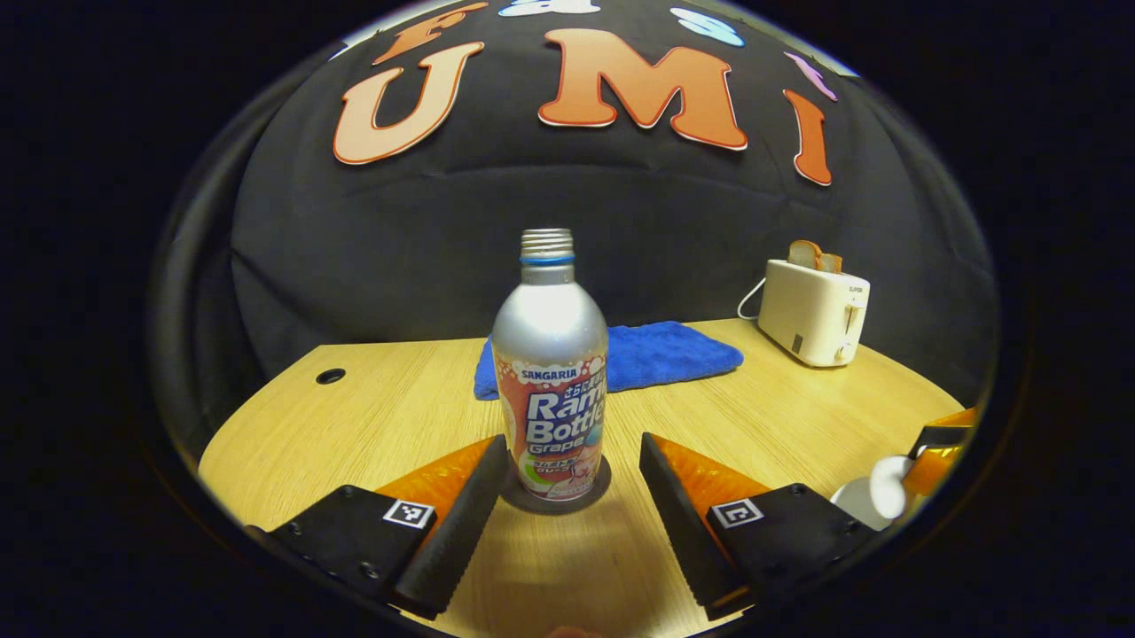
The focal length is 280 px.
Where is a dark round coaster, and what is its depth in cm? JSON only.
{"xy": [518, 497], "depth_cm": 15.7}
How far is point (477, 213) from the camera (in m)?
0.38
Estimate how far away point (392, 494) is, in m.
0.07
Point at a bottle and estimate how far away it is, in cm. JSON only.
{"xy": [550, 326], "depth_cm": 11.8}
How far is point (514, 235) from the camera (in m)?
0.41
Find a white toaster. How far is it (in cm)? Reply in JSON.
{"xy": [810, 291], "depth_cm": 32.4}
